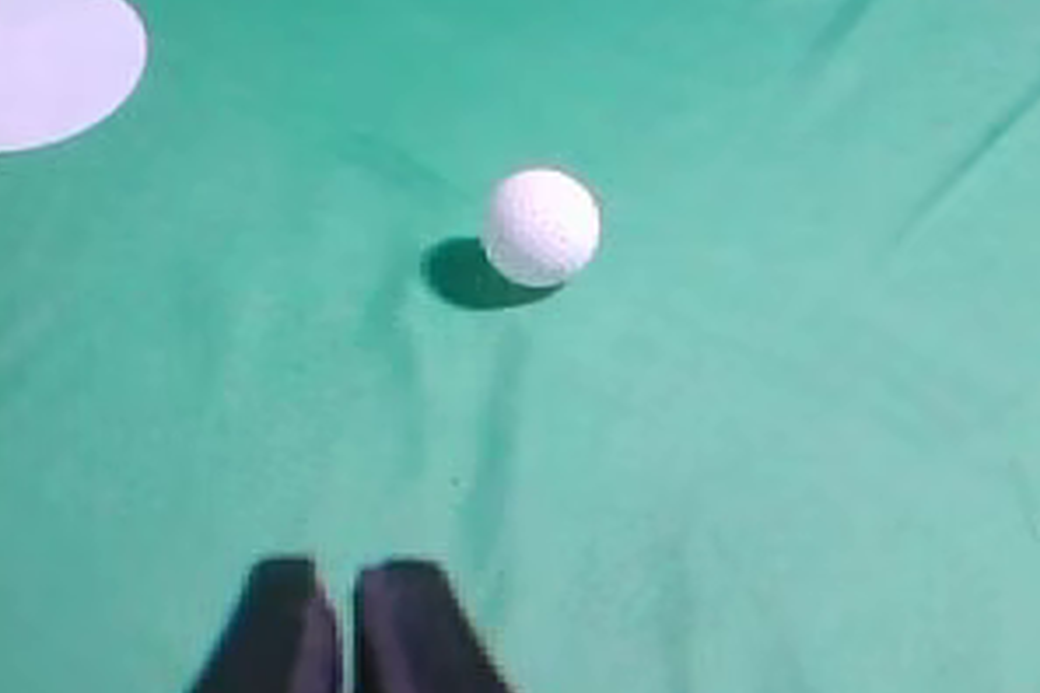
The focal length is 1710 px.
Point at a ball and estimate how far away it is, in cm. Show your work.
Location: (541, 225)
Opposite edges: (542, 169), (542, 285)
Span in pixels = 285 − 169 = 116 px
Physical span ≈ 4.0 cm
Distance = focal length × physical span / span in pixels = 1710 × 4.0 / 116 = 59.0 cm
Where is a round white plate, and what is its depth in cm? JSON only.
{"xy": [5, 61], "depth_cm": 75.9}
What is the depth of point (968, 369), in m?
0.547
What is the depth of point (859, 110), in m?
0.664
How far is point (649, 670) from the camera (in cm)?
47.1
